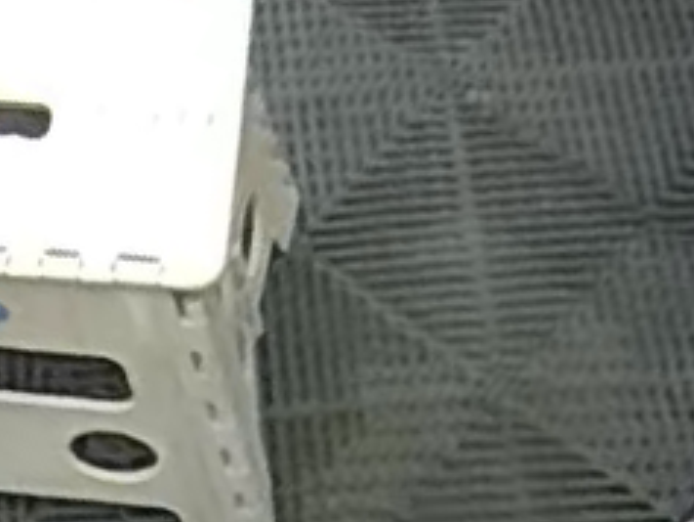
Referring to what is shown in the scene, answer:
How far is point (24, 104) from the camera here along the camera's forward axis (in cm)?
94.8

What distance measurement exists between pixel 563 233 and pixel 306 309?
0.208 m

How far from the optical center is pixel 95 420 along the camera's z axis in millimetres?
1038

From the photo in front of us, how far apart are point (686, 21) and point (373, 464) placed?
47.8 centimetres

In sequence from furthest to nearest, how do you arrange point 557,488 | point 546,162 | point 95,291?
point 546,162
point 557,488
point 95,291

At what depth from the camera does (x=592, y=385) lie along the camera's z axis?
121.7 cm

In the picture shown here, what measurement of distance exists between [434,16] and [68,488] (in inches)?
20.29

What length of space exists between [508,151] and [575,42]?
126 millimetres

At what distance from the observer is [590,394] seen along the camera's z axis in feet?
3.986

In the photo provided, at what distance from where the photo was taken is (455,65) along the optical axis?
52.93 inches

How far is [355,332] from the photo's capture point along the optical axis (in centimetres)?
123.1

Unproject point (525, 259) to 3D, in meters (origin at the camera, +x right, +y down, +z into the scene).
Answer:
(0.134, -0.001, 1.262)

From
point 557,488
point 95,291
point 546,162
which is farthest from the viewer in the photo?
point 546,162

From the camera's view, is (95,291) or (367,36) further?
(367,36)

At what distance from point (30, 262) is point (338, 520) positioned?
0.368 metres

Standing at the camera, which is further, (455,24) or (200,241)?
(455,24)

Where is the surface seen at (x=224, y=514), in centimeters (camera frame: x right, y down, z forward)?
(-8.2, 16.8, 109.6)

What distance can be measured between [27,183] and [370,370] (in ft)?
1.222

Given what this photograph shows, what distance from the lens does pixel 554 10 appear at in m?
1.391

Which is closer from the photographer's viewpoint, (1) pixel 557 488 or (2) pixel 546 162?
(1) pixel 557 488

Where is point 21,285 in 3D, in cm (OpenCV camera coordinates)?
(-18.3, 1.4, 91.6)

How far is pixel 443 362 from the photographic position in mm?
1218

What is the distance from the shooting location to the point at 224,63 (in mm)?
978
